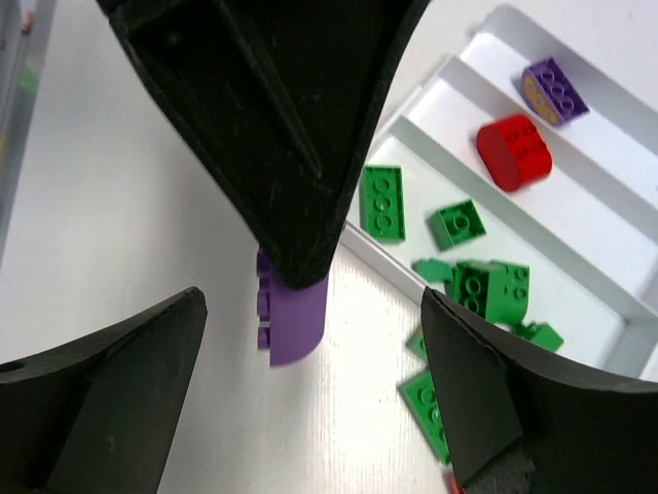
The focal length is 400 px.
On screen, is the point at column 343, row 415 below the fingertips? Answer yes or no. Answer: yes
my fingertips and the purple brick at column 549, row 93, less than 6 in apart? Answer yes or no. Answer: no
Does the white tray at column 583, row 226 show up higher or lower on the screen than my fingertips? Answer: higher
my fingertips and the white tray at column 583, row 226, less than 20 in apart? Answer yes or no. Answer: yes
